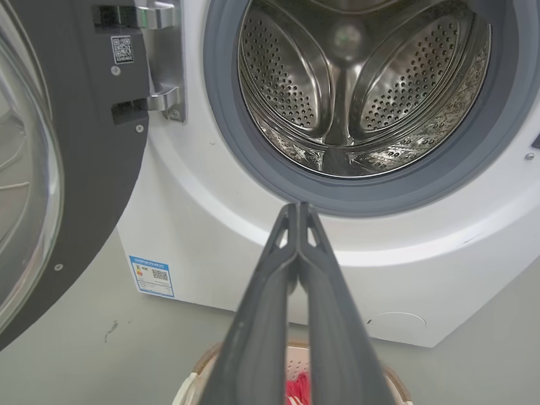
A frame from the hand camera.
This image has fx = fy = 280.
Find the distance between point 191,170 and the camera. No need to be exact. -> Looks like 0.39 m.
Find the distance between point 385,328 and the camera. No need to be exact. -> Looks like 0.52 m.
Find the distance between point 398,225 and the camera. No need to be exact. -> Looks like 0.38 m.
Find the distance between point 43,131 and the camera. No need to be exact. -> Looks like 0.16 m.
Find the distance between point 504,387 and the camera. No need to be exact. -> Looks like 0.51 m.
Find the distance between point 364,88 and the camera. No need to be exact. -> Looks like 0.63 m.
